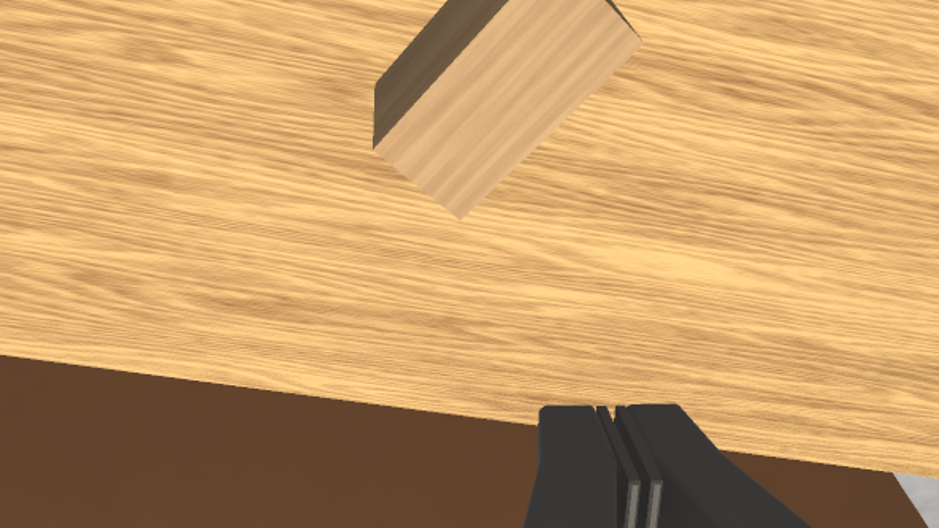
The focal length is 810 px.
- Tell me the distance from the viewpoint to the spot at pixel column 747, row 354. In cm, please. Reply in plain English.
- Estimated at 45.6 centimetres.
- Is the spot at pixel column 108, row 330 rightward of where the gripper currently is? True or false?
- False.
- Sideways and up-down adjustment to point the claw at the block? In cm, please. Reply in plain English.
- Adjust 0.6 centimetres left and 4.1 centimetres up.
